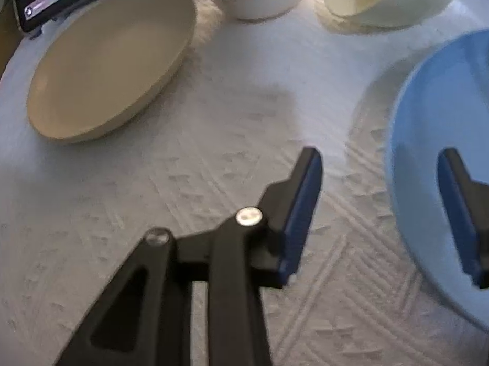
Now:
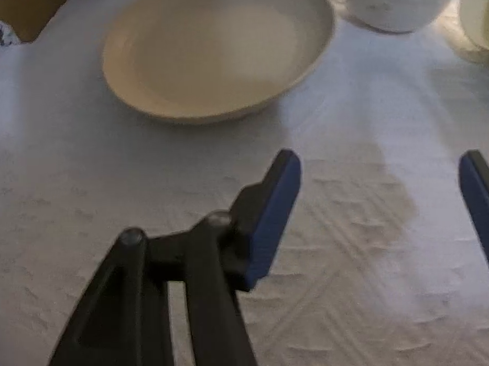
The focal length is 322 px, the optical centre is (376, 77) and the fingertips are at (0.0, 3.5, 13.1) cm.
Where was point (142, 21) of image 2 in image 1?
[57, 61]
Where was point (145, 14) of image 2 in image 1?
[60, 53]
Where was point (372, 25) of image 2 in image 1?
[238, 18]
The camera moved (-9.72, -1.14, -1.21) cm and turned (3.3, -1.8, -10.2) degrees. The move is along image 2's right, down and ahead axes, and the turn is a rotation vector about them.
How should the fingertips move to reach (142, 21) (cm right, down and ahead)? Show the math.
Same point in image 1: (57, 61)
Lens distortion: too large to triangulate
Depth: about 22.6 cm
Right of the camera: about -20.6 cm
Down from the camera: about -4.9 cm
Offset = (right, down, depth) - fingertips = (-20.6, -4.9, 22.6) - (0.0, 3.5, 13.1) = (-20.6, -8.4, 9.5) cm
Would closing now pinch that exact spot? no
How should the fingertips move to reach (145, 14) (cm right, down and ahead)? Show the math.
Same point in image 1: (60, 53)
Lens distortion: too large to triangulate
Depth: about 23.0 cm
Right of the camera: about -20.7 cm
Down from the camera: about -5.6 cm
Offset = (right, down, depth) - fingertips = (-20.7, -5.6, 23.0) - (0.0, 3.5, 13.1) = (-20.7, -9.1, 9.9) cm
Would closing now pinch that exact spot? no
